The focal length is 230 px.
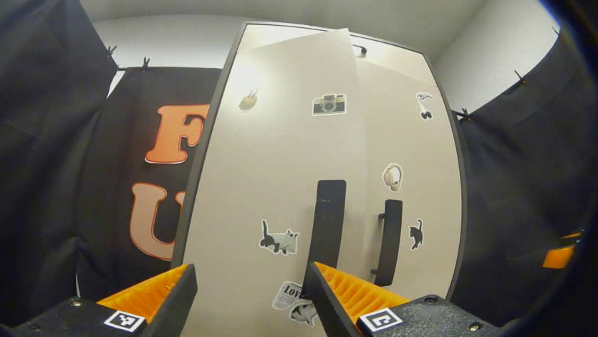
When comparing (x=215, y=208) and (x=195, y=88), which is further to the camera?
(x=195, y=88)

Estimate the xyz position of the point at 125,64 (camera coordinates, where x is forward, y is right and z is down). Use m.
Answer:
(0.974, -1.042, -0.738)

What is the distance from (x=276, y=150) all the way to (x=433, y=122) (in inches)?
13.71

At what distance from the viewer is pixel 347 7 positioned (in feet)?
4.687

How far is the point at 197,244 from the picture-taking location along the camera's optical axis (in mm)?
310

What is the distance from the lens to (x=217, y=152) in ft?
1.200

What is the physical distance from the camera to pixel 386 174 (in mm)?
388

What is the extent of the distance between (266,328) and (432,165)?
433 mm

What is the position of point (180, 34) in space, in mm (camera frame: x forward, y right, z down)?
(1236, -821, -1126)

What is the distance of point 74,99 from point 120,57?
77.0 centimetres

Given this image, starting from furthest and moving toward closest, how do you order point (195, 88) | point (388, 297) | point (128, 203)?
point (195, 88)
point (128, 203)
point (388, 297)

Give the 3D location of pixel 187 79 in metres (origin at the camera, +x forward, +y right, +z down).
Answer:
(0.966, -0.540, -0.510)

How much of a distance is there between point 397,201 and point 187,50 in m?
1.551

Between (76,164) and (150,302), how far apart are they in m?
0.961

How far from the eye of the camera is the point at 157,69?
96.7cm

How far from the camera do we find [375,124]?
0.422m

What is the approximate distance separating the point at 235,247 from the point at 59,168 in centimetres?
78.3

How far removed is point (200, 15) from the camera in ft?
4.467

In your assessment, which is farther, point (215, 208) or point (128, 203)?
point (128, 203)

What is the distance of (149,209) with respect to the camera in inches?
29.63

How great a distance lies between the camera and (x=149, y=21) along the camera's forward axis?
121.8 centimetres

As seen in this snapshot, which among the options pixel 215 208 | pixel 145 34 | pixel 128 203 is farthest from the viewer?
pixel 145 34

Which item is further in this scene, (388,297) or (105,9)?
(105,9)
